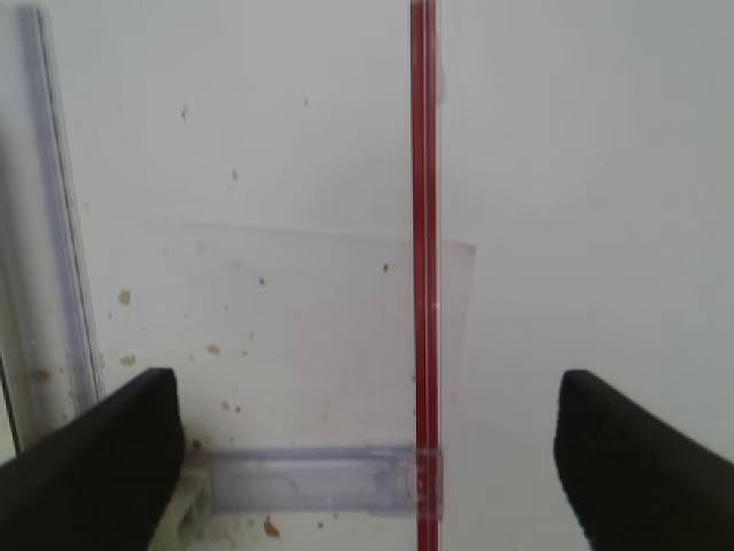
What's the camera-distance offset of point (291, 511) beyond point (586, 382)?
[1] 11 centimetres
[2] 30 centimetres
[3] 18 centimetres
3
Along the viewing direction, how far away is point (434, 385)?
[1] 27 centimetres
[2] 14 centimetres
1
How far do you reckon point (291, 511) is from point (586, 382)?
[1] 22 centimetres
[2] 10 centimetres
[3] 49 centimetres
1
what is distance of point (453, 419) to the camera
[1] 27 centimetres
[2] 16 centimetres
1
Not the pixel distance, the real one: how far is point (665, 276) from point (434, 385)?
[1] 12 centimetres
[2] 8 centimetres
1
